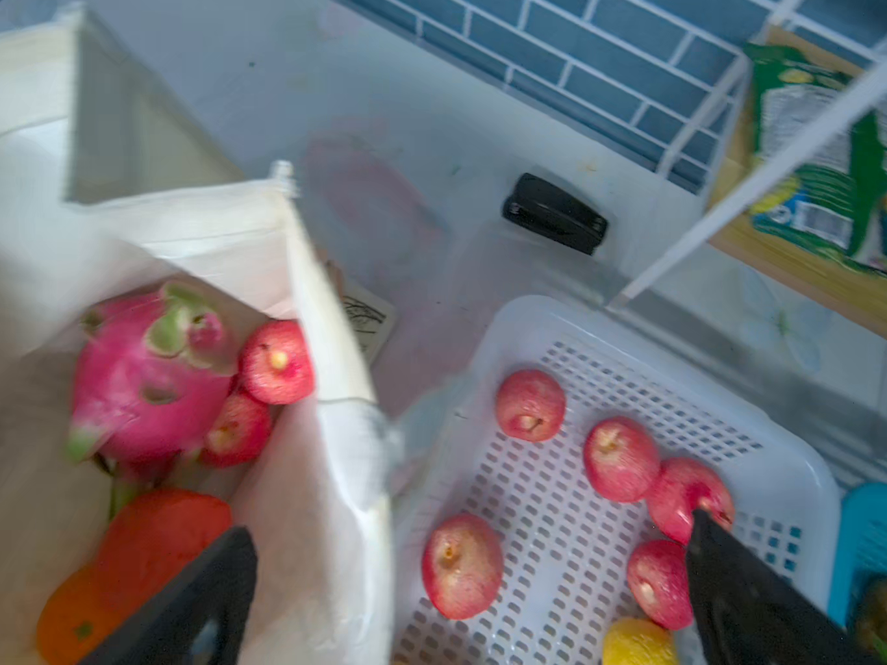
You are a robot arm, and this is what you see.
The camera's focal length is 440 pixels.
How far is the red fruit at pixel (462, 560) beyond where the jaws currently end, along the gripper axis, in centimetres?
12.9 centimetres.
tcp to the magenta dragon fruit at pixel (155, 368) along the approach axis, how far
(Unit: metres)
0.131 metres.
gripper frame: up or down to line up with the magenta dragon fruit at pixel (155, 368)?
Down.
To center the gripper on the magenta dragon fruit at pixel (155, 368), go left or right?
Left.
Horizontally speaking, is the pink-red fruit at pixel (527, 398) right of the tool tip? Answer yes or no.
Yes.
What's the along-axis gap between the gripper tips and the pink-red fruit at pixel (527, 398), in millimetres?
208 millimetres.
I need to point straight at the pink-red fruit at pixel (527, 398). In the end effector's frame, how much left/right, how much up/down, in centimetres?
Right 5.4 centimetres, then down 13.5 centimetres.
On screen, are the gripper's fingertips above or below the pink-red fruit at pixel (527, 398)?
Below.
